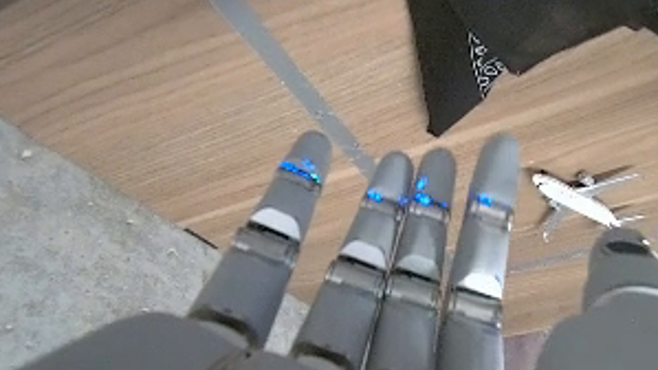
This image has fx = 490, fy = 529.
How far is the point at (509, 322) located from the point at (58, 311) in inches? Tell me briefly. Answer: Close to 23.4 in.
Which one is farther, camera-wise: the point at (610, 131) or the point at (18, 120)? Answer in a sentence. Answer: The point at (18, 120) is deeper.
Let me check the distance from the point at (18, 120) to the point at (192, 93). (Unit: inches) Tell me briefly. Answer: Looks like 5.5 in.
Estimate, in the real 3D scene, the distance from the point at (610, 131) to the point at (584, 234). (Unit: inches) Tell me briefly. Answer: roughly 6.7 in
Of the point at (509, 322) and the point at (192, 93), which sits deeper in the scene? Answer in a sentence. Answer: The point at (509, 322) is farther.
